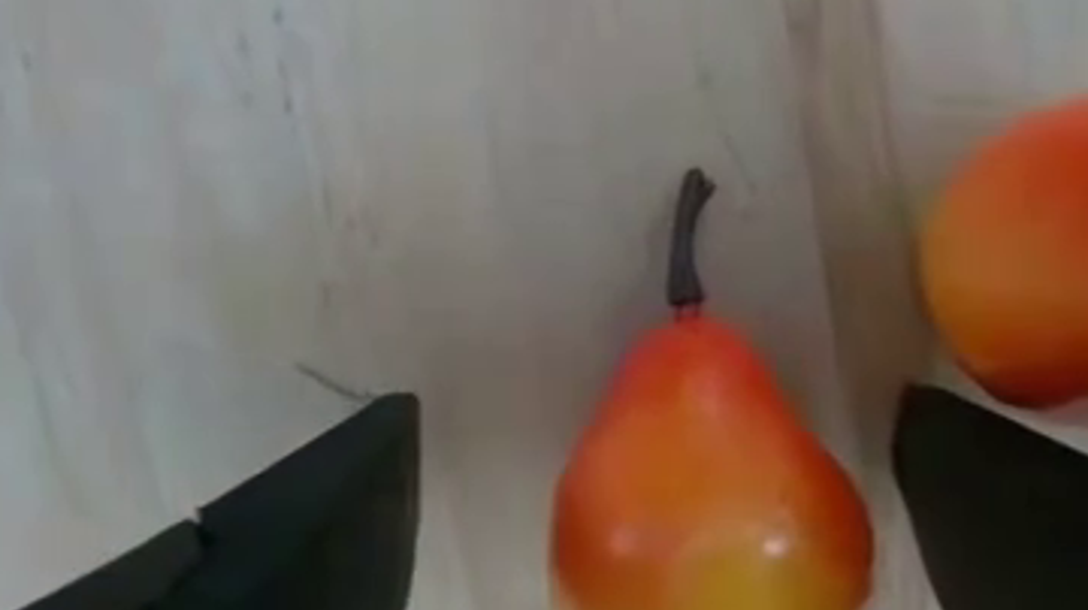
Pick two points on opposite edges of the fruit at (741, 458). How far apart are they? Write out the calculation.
Real span: about 2.6 cm
Edge pixels: (602, 401), (864, 509)
Apparent span = sqrt((864 - 602)^2 + (509 - 401)^2) = 283 px
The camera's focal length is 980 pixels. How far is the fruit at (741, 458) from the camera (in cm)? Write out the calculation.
Depth = focal length * real span / apparent span = 980 * 2.6 / 283 = 9.0 cm
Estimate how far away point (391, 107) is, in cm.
10.6
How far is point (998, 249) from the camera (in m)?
0.085
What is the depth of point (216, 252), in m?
0.110
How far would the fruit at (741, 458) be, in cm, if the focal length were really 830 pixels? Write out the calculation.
Depth = focal length * real span / apparent span = 830 * 2.6 / 283 = 7.6 cm
